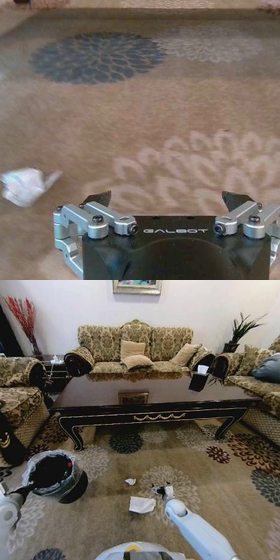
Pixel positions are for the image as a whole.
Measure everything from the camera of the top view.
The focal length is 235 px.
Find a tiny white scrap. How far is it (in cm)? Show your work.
Location: (24, 185)
Edge pixels: (30, 168), (30, 204)
Span in the image = 204 - 168 = 36 px
True span: about 4.8 cm
Distance from the camera = focal length * true span / span in the image = 235 * 4.8 / 36 = 31.3 cm
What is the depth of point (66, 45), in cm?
72.6
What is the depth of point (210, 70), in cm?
59.3
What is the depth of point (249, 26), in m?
0.88
